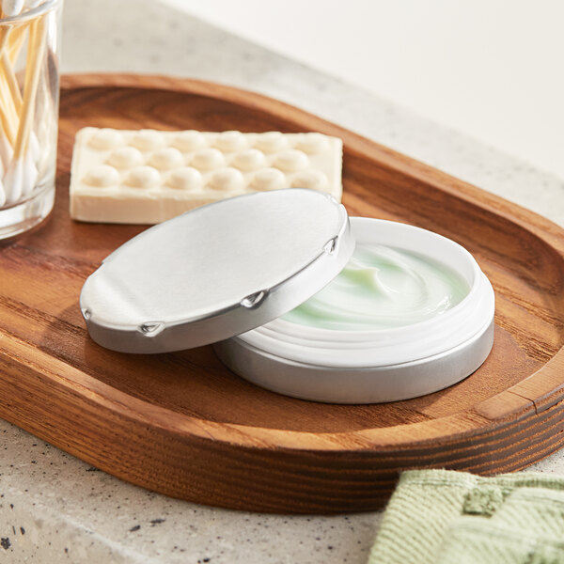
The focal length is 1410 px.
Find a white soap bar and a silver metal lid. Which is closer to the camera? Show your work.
White soap bar: at (191, 170), depth: about 50.2 cm
Silver metal lid: at (217, 272), depth: about 41.5 cm
Comparison: 41.5 < 50.2
Closer to the camera: silver metal lid
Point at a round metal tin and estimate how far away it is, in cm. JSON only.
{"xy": [380, 347], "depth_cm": 40.0}
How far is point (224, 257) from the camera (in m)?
0.421
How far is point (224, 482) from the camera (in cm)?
38.5
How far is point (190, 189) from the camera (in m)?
0.497
